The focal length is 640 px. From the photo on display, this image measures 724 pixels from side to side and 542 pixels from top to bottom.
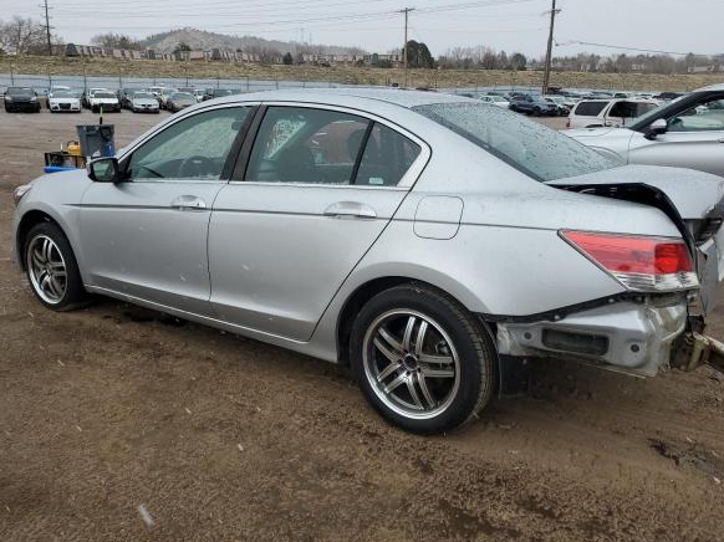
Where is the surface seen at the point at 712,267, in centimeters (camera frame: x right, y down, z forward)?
(165, -2, 303)

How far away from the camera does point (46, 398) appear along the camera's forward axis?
11.3ft

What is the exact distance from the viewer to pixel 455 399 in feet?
9.49

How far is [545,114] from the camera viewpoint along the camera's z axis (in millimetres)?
45160

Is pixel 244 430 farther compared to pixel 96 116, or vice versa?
pixel 96 116

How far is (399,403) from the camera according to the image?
10.3 feet

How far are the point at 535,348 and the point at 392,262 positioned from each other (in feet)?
2.36

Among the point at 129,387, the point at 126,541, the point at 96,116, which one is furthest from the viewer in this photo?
the point at 96,116

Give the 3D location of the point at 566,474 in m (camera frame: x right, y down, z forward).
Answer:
(0.89, 0.88, 2.80)

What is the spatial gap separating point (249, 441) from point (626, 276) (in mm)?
1826

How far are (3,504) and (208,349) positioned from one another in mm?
1662

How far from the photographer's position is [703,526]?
247cm

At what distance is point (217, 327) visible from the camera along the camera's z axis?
3.83 m

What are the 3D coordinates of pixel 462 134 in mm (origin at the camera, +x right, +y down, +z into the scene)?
(470, -639, 3007)

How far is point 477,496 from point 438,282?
2.94 ft

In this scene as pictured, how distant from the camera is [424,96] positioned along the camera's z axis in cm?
359

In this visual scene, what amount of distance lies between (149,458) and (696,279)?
2.47 metres

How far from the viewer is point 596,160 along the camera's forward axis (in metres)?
3.53

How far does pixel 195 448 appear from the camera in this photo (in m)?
2.99

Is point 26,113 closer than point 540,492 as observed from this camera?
No

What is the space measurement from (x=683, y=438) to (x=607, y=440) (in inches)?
14.9

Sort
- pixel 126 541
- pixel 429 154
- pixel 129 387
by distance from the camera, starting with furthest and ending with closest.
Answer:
pixel 129 387
pixel 429 154
pixel 126 541

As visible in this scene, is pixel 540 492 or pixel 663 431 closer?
pixel 540 492
